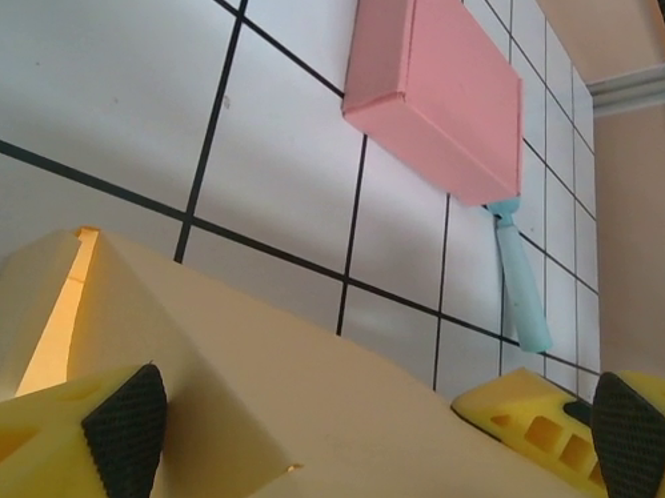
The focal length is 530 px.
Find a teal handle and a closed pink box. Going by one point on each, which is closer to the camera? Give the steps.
Teal handle: pixel (521, 281), depth ≈ 42.6 cm
Closed pink box: pixel (436, 95), depth ≈ 30.0 cm
Depths: 30.0 < 42.6
Closer: closed pink box
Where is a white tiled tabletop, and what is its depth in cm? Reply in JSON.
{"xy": [97, 28], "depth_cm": 18.9}
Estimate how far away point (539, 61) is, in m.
0.59
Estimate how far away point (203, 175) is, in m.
0.22
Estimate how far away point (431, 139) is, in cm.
30.7
